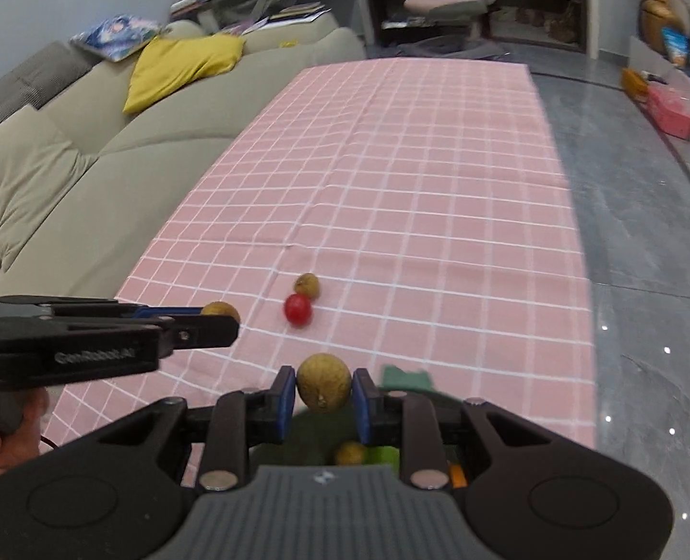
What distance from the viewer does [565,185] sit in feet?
1.344

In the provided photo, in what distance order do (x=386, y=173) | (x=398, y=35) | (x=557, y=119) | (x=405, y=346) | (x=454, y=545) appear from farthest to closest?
(x=398, y=35), (x=557, y=119), (x=386, y=173), (x=405, y=346), (x=454, y=545)

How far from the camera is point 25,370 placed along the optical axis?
0.079m

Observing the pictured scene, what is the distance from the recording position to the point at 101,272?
0.495 meters

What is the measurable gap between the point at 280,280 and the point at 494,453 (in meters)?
0.351

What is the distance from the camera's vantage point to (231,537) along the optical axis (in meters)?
0.040

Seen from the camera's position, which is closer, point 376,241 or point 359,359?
point 359,359

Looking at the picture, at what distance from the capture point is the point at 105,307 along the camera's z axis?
171mm

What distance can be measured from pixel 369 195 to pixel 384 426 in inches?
15.79

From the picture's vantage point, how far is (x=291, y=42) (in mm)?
1199

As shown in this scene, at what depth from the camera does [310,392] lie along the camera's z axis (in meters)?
0.130

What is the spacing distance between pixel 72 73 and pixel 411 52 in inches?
72.21

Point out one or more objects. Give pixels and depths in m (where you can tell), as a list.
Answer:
- pink-seated office chair (445, 4): 1.475 m
- white grid (426, 170): 0.476 m
- beige fabric sofa (89, 160): 0.836 m
- yellow cushion (176, 65): 1.045 m
- grey polished stone floor (641, 256)
- pink checked tablecloth (426, 237): 0.397 m

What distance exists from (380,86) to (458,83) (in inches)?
6.78

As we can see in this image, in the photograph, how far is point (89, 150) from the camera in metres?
0.937

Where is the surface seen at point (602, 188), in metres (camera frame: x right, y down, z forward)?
(0.872, -0.315, 0.955)

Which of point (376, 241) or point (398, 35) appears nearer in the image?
point (376, 241)

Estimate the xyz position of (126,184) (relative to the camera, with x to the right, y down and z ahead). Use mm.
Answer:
(-480, -217, 675)
